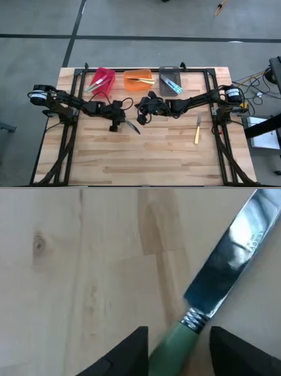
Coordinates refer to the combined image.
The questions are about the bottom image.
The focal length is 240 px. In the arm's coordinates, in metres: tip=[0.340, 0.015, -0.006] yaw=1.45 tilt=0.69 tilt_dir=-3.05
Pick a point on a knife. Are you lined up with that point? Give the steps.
Knife: at (216, 307)
Where the gripper would land, going straight down: (180, 336)
Error right in the image: about 0.018 m
Error up in the image: about 0.012 m
Image right, in the arm's axes = (cos(yaw), sin(yaw)) = (cos(1.45), sin(1.45)) = (0.121, 0.993)
Image up, in the arm's axes = (-sin(yaw), cos(yaw)) = (-0.993, 0.121)
Move = error right * image right + error up * image up = 0.018 * (0.121, 0.993) + 0.012 * (-0.993, 0.121) = (-0.010, 0.019) m
Target = tip + move = (0.340, 0.015) + (-0.010, 0.019) = (0.330, 0.034) m
Distance to move = sqrt((-0.010)^2 + 0.019^2) = 0.021 m
Lined up (within 0.02 m)? 0.021 >= 0.02, so no
